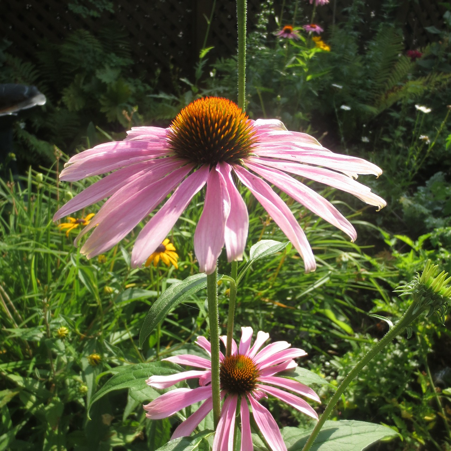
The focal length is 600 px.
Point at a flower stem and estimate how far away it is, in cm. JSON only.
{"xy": [214, 342], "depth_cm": 19.3}
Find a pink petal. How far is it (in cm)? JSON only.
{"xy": [327, 180], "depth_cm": 19.2}
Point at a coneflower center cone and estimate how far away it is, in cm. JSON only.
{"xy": [211, 132], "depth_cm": 21.1}
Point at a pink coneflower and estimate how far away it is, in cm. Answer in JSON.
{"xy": [213, 164], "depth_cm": 20.8}
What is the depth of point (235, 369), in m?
0.229
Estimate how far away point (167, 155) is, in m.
0.216
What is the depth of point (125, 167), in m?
0.208
